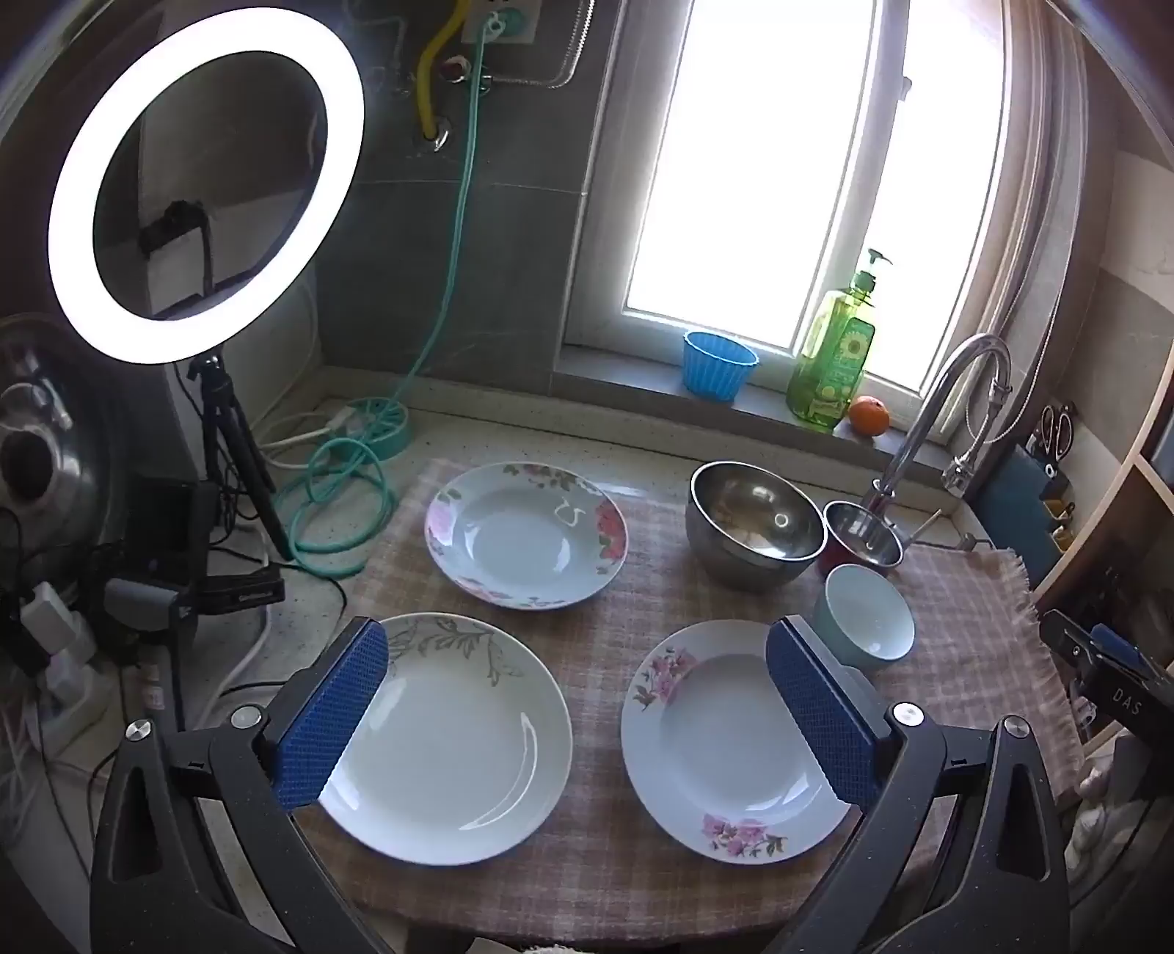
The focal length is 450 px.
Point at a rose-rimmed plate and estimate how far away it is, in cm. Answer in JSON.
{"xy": [519, 534], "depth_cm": 42.5}
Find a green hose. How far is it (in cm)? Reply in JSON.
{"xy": [323, 481], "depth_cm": 47.0}
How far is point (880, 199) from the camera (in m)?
0.505
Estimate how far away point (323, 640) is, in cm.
32.8
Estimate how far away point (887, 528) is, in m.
0.447
